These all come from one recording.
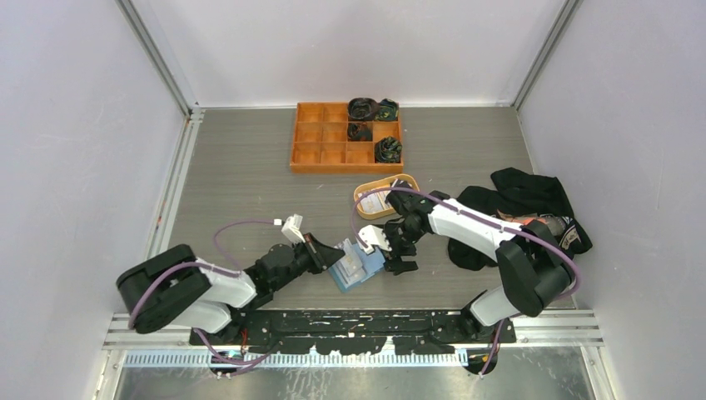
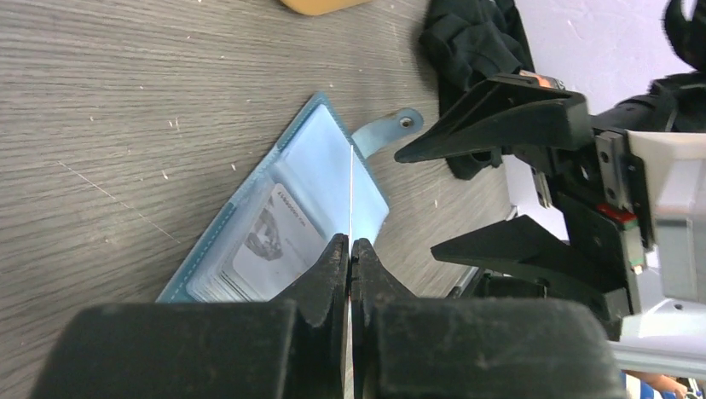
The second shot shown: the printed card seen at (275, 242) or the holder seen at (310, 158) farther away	holder
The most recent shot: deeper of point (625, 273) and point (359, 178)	point (359, 178)
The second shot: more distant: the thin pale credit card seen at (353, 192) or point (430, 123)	point (430, 123)
